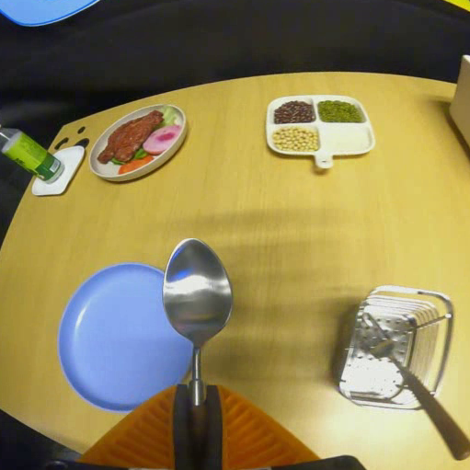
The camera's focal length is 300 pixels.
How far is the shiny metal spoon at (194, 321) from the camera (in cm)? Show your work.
True size ≈ 3.5 cm
Edges: (174, 328), (231, 310)
Size in pixels = √((231 − 174)² + (328 − 310)²) = 60 px
Distance = focal length × true size / size in pixels = 300 × 3.5 / 60 = 17.5 cm
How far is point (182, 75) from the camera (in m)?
0.58
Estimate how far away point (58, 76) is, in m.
0.57
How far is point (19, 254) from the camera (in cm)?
55.2
